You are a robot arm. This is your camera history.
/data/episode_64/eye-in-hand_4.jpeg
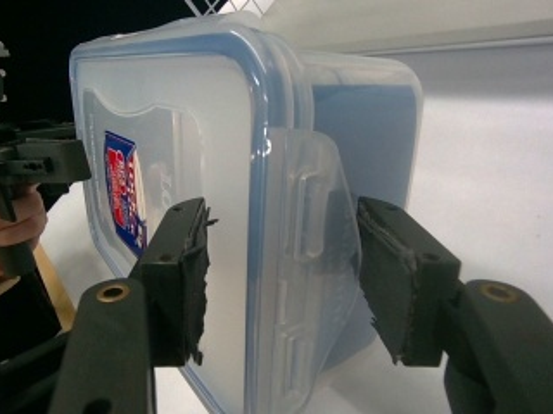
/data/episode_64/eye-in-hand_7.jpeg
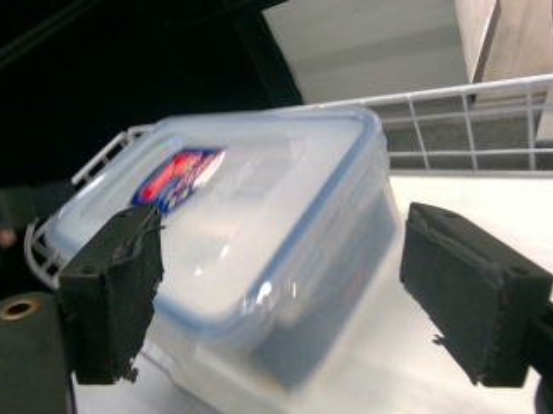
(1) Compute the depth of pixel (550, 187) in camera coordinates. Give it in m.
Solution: about 0.42 m
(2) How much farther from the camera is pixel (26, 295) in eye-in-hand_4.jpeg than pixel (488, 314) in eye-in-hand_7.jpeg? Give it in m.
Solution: 0.33 m
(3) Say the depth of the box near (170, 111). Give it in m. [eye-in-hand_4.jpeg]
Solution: about 0.15 m
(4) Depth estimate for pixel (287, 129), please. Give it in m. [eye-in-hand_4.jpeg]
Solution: about 0.08 m
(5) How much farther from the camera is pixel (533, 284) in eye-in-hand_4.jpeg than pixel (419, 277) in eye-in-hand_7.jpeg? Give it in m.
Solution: 0.05 m
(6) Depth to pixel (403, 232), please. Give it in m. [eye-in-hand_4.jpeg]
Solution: about 0.08 m
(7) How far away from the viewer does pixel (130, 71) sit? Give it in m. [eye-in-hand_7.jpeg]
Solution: about 1.26 m
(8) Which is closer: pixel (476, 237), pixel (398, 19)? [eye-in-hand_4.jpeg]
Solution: pixel (476, 237)
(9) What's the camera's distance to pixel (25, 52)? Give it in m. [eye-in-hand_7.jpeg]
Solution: about 1.02 m
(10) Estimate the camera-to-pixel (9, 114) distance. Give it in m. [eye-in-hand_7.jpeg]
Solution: about 1.01 m
